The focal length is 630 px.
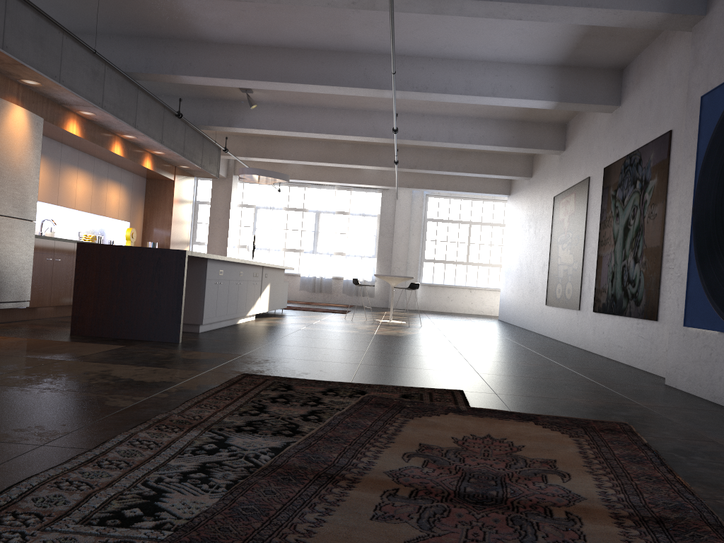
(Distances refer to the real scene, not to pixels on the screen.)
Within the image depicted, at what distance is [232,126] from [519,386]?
8.53 metres

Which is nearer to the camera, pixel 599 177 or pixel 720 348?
pixel 720 348

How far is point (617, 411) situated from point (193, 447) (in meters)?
3.00

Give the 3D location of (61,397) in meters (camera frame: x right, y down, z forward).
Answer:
(-1.82, 0.63, 3.49)

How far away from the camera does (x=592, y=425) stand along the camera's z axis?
3690 mm

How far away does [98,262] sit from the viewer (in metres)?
6.47

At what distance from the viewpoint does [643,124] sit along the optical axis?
305 inches

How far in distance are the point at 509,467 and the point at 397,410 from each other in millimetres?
1137

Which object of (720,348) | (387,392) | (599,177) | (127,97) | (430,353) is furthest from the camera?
(599,177)

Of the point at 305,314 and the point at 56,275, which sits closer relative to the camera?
the point at 56,275

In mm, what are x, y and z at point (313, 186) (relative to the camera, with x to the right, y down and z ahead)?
(-2424, -3188, 20185)

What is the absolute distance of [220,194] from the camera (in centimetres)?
1738

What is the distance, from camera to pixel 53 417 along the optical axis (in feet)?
9.97

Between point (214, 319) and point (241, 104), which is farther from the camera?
point (241, 104)

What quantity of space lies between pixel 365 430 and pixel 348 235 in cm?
1719

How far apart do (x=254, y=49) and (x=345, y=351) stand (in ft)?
15.4

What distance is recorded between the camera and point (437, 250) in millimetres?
20408

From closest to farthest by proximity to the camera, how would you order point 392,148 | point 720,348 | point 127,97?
point 720,348 → point 127,97 → point 392,148

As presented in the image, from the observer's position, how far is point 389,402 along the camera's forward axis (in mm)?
3931

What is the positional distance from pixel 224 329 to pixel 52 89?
3.51m

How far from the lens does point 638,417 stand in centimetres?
420

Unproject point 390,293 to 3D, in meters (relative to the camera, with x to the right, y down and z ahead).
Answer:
(0.06, 0.27, 20.01)

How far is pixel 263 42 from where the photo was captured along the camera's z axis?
28.4ft
